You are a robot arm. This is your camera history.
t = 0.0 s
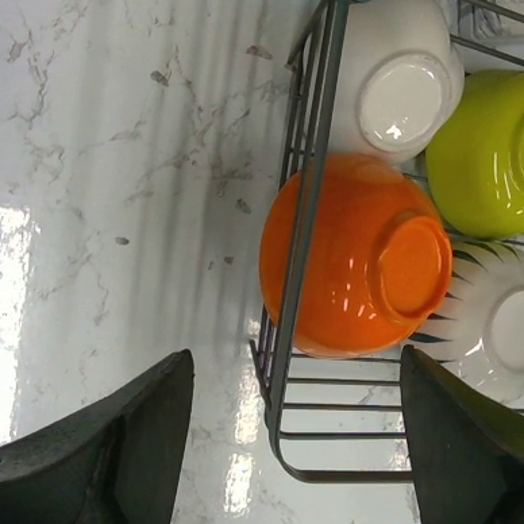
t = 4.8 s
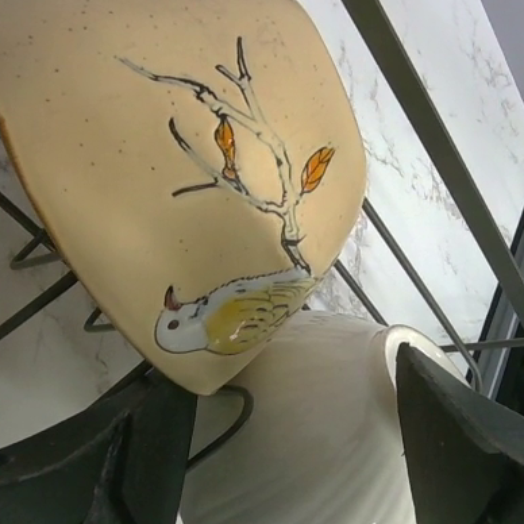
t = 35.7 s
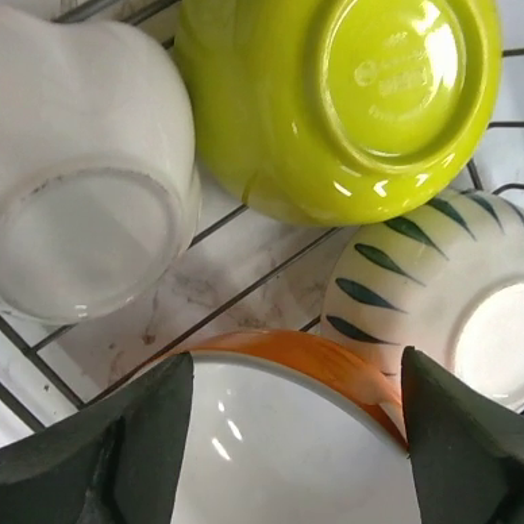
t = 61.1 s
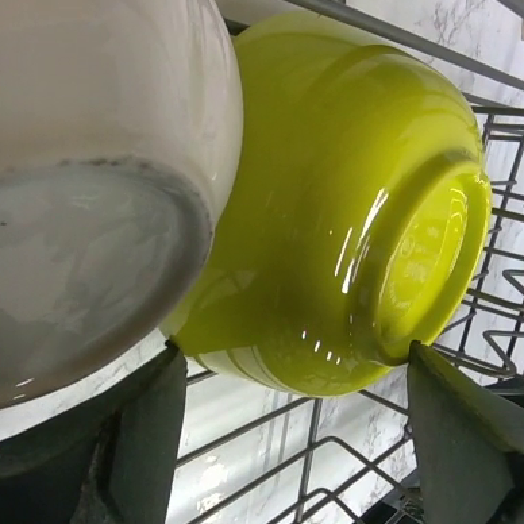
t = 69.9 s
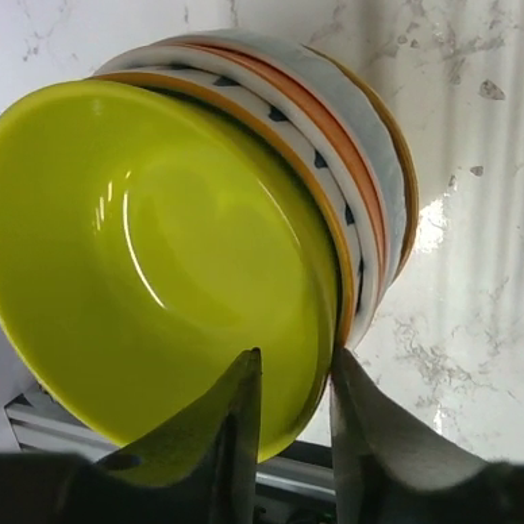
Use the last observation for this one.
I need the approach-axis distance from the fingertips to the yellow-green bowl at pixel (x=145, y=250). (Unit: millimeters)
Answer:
The yellow-green bowl at pixel (x=145, y=250) lies ahead of the gripper tips, along the gripper axis, by 51 mm.
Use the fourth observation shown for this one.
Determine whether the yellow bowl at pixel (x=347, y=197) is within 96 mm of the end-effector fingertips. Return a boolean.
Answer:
true
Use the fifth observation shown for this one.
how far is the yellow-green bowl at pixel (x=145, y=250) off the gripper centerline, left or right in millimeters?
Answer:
The sideways correction needed to align the end effector with the yellow-green bowl at pixel (x=145, y=250) is 53 mm left.
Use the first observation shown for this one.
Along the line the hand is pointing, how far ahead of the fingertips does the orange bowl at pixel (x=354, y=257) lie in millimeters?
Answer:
The approach depth from the fingertips to the orange bowl at pixel (x=354, y=257) is about 92 mm.
